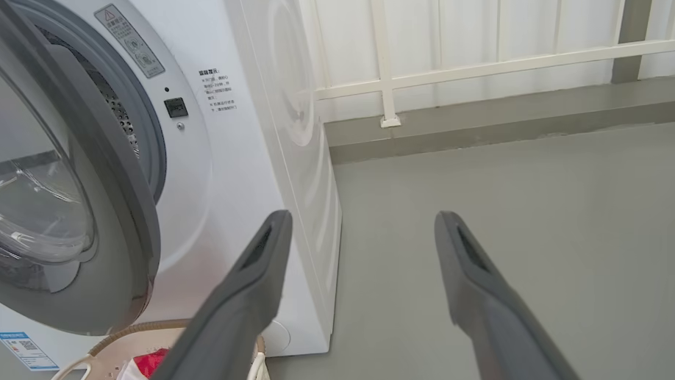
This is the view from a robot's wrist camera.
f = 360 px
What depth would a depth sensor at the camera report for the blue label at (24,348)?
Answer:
666 mm
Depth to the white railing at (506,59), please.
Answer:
1312 mm
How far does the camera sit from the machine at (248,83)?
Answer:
404 mm
